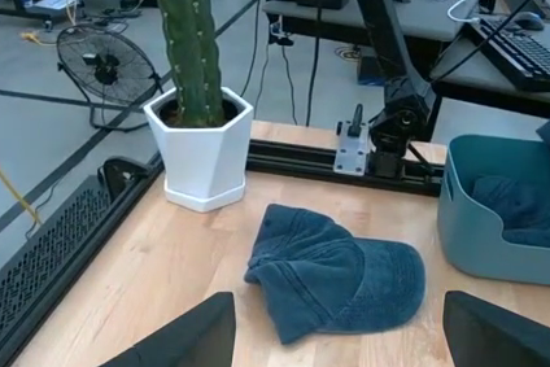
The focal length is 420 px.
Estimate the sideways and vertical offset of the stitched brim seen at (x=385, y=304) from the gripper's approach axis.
It's 0.092 m right and 0.186 m down.
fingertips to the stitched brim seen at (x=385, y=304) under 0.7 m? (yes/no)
Yes.
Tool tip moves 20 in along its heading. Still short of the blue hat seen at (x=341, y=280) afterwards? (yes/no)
No.
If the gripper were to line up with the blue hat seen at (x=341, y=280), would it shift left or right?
My answer: right.
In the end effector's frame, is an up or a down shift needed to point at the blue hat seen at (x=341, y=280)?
Go down.
